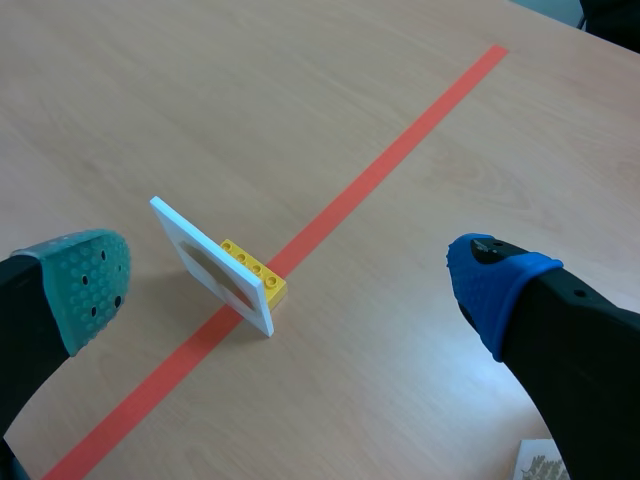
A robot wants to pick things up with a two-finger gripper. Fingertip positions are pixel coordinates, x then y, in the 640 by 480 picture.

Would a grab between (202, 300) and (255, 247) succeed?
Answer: Yes

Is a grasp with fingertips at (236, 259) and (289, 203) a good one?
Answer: No

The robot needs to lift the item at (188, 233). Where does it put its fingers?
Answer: [[188, 287], [234, 233]]

